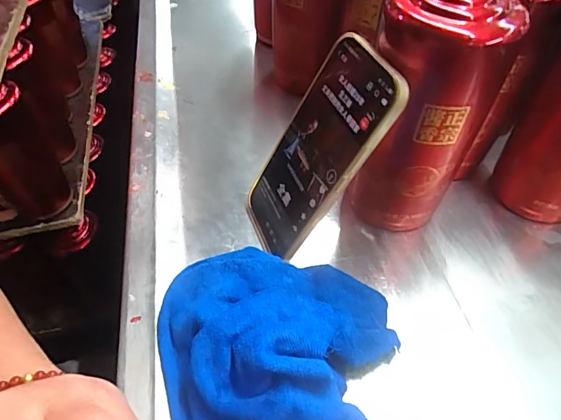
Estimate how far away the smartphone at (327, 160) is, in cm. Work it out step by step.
Opposite edges: (381, 56), (259, 241)
True size across the view ≈ 15.7 cm
Size in the image = sqrt((381 - 259)^2 + (241 - 56)^2) = 222 px
Focal length ≈ 420 px
Distance from the camera = focal length * true size / size in the image = 420 * 15.7 / 222 = 29.7 cm
